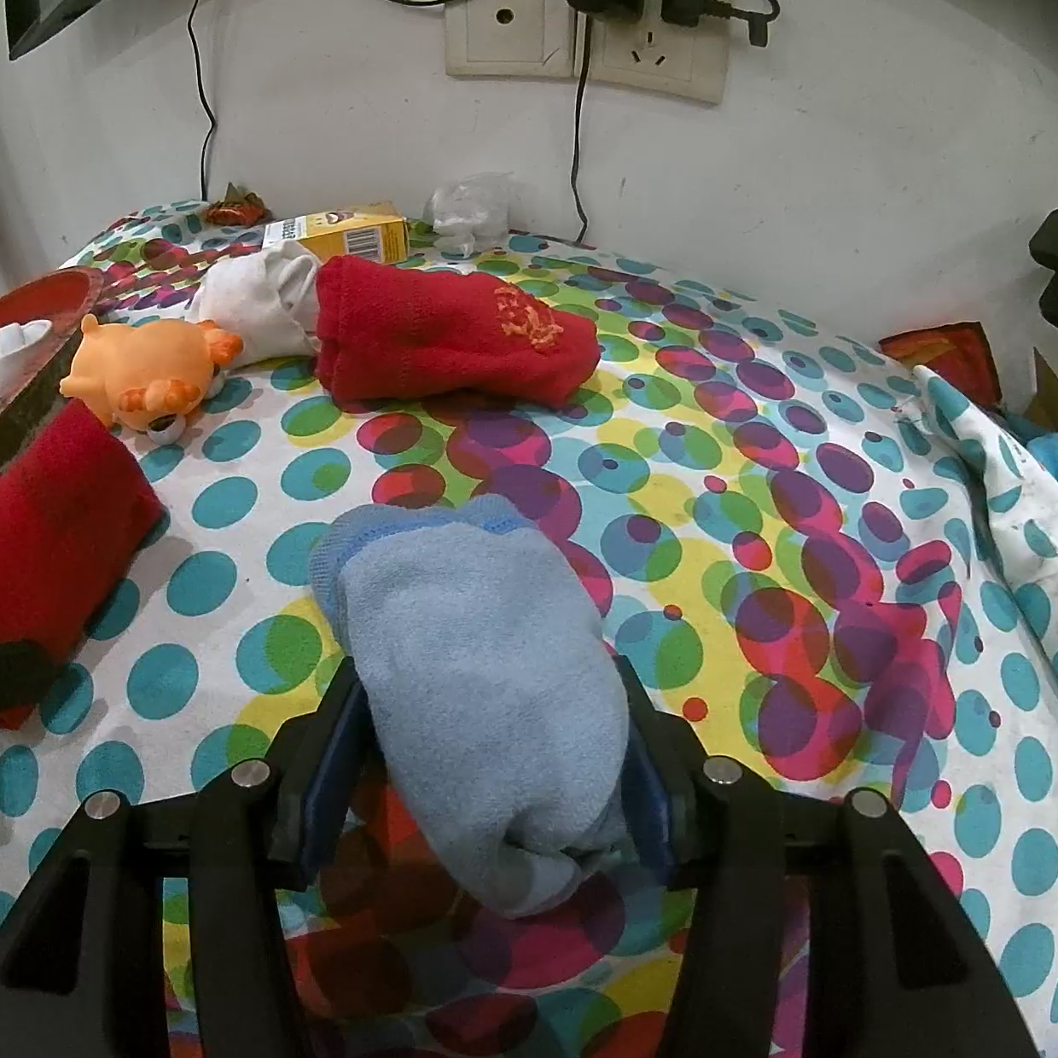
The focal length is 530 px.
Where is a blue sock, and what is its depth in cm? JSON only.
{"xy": [477, 668], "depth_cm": 9.0}
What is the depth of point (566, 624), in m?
0.104
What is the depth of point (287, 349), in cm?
20.4
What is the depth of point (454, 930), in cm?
8.8
